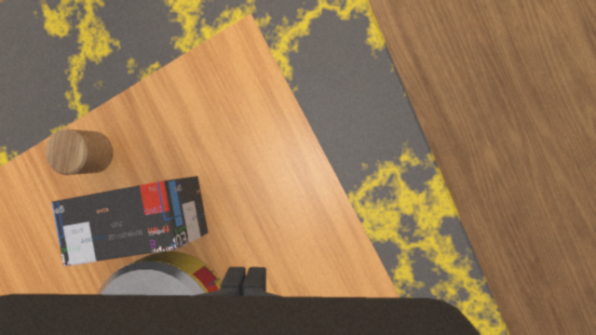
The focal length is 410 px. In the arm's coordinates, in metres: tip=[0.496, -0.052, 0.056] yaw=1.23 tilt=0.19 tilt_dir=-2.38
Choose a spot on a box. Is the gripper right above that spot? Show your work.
Box: at (129, 221)
Spot straight below the gripper: (292, 239)
Gap right in the image ~ -0.085 m
Gap up in the image ~ 0.018 m
Image right, in the arm's axes = (cos(yaw), sin(yaw)) = (cos(1.23), sin(1.23)) = (0.334, 0.942)
Image up, in the arm's axes = (-sin(yaw), cos(yaw)) = (-0.942, 0.334)
Move = gap right * image right + gap up * image up = -0.085 * (0.334, 0.942) + 0.018 * (-0.942, 0.334) = (-0.045, -0.074) m
Goal = tip + move = (0.496, -0.052) + (-0.045, -0.074) = (0.451, -0.126) m
Length of the move = sqrt((-0.045)**2 + (-0.074)**2) = 0.087 m
Lined up (within 0.02 m)? 0.087 >= 0.02, so no
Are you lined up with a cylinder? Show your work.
Cylinder: at (78, 152)
Spot straight below the gripper: (292, 239)
Gap right in the image ~ -0.131 m
Gap up in the image ~ 0.055 m
Image right, in the arm's axes = (cos(yaw), sin(yaw)) = (cos(1.23), sin(1.23)) = (0.334, 0.942)
Image up, in the arm's axes = (-sin(yaw), cos(yaw)) = (-0.942, 0.334)
Move = gap right * image right + gap up * image up = -0.131 * (0.334, 0.942) + 0.055 * (-0.942, 0.334) = (-0.096, -0.105) m
Goal = tip + move = (0.496, -0.052) + (-0.096, -0.105) = (0.400, -0.157) m
Length of the move = sqrt((-0.096)**2 + (-0.105)**2) = 0.142 m
Lined up (within 0.02 m)? 0.142 >= 0.02, so no
